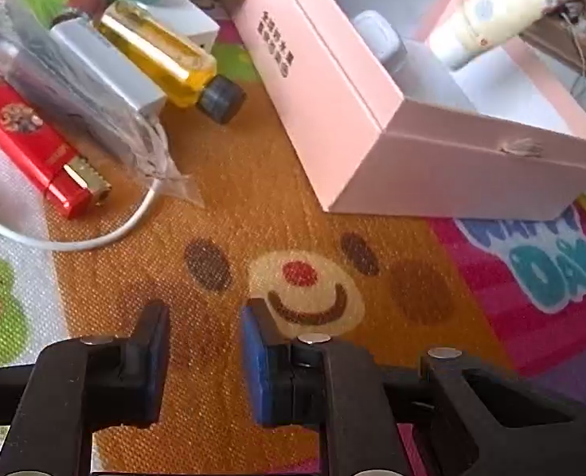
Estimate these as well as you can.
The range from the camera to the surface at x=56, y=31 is 9.2 in.
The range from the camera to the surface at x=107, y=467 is 6.1 in.
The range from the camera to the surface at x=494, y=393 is 3.6 in.
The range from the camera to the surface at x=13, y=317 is 6.7 in.
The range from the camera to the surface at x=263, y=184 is 10.5 in.
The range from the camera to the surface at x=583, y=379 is 11.3 in.
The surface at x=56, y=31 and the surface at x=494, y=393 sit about 9.0 in from each other.
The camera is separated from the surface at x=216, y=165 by 10.2 in.
